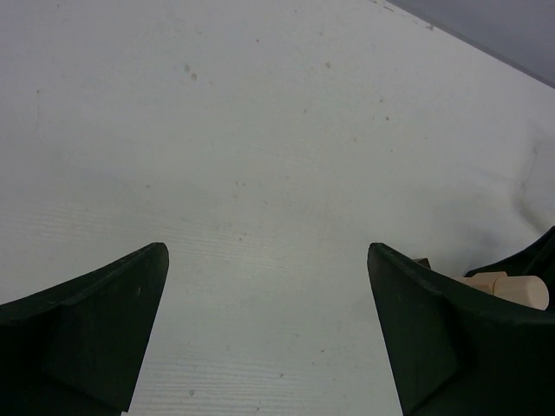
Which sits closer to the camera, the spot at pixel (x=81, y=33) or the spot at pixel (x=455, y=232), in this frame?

the spot at pixel (x=81, y=33)

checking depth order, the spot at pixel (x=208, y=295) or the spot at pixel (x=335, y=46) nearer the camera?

the spot at pixel (x=208, y=295)

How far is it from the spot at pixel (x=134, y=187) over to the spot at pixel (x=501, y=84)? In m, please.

0.635 meters

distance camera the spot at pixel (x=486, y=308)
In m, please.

0.072 meters

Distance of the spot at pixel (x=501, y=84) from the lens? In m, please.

0.598 meters

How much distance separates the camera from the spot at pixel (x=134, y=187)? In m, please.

0.313 meters

